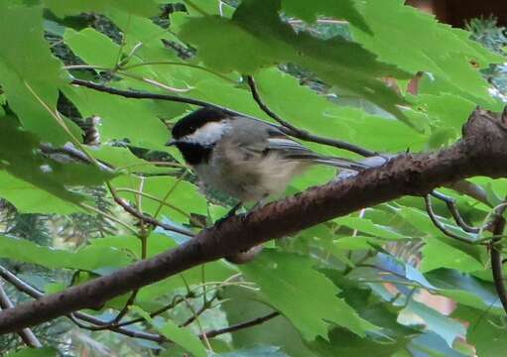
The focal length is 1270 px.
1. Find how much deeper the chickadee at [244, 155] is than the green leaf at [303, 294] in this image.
approximately 17.3 cm
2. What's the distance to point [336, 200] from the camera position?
approximately 61.1 cm
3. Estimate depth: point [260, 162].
approximately 86.8 cm
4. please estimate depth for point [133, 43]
approximately 75.2 cm
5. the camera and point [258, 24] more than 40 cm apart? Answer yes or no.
yes
